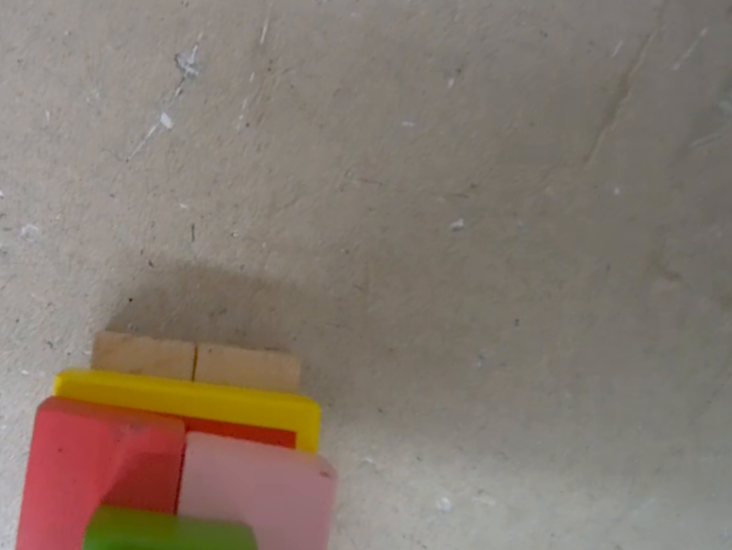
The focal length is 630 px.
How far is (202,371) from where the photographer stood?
14.4cm

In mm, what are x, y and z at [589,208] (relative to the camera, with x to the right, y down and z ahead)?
(51, -15, 187)

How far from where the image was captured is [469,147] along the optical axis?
17.9 centimetres

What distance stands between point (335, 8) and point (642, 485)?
13.7 cm

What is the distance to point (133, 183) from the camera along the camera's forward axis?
0.511 feet

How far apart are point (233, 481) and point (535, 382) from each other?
3.61 inches

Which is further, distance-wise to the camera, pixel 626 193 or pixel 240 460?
pixel 626 193

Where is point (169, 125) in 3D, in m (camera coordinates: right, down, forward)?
(-0.051, -0.036, 0.159)

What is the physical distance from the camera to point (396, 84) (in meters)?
0.175

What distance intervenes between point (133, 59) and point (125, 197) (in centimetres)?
3.4

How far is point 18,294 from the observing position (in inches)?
5.77

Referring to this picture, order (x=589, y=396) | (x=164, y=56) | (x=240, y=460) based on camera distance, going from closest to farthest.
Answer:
(x=240, y=460) → (x=164, y=56) → (x=589, y=396)

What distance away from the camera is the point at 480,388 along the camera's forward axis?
0.178m

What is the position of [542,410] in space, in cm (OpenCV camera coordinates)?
(4.1, 3.3, 18.2)

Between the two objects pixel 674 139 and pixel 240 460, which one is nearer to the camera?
pixel 240 460

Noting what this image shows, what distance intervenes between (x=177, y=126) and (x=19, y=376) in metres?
0.074

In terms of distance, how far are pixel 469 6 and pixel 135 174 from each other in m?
0.094

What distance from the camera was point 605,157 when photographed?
189mm

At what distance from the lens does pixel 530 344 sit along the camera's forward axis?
0.596 feet

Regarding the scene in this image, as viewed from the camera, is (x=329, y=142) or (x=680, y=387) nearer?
(x=329, y=142)

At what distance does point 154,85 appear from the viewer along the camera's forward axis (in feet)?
0.519

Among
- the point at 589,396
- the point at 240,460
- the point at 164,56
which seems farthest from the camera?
the point at 589,396
